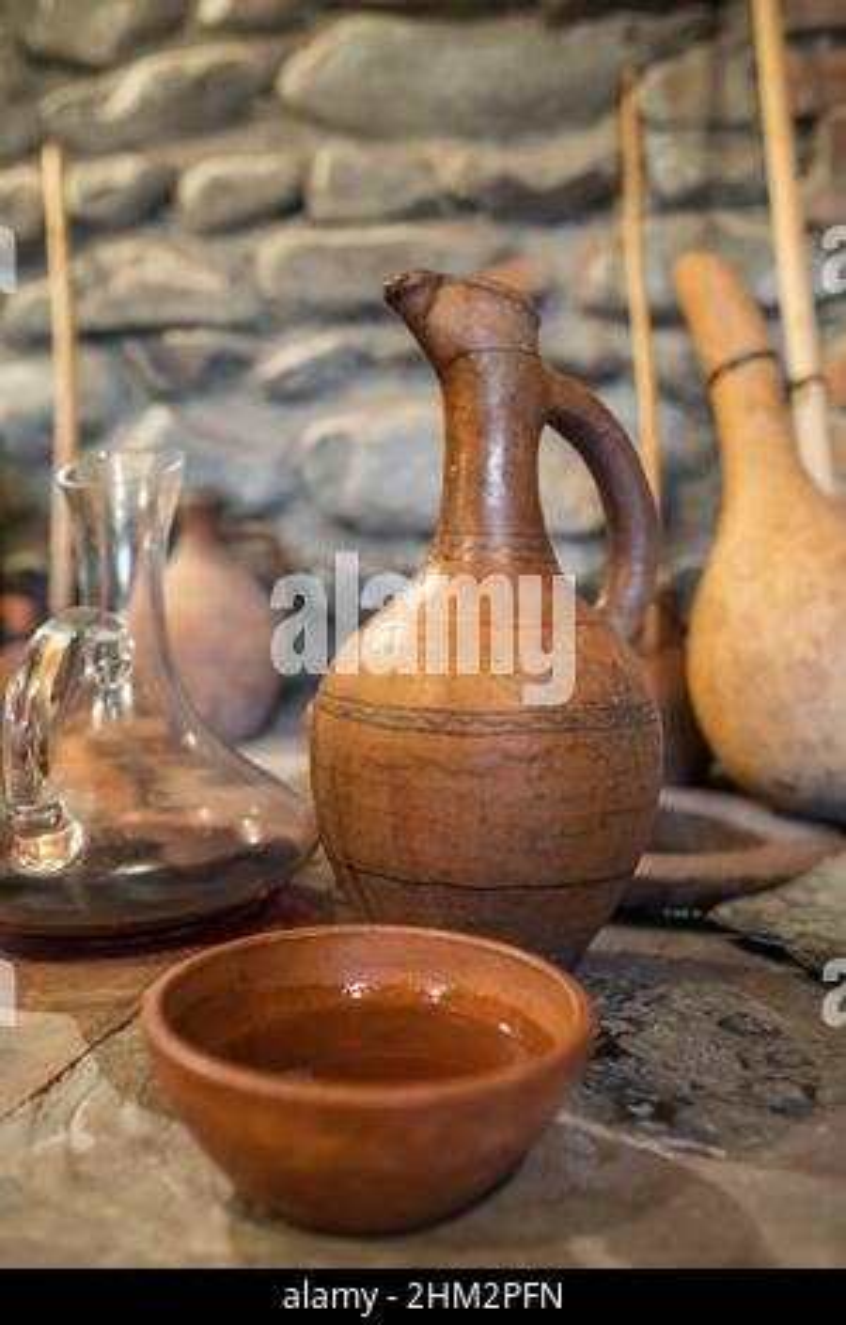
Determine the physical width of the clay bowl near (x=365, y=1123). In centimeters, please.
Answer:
roughly 13.9 centimeters
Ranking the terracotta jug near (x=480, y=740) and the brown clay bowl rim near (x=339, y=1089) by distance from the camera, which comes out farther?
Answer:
the terracotta jug
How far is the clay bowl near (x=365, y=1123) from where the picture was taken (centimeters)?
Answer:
roughly 55.6 centimeters
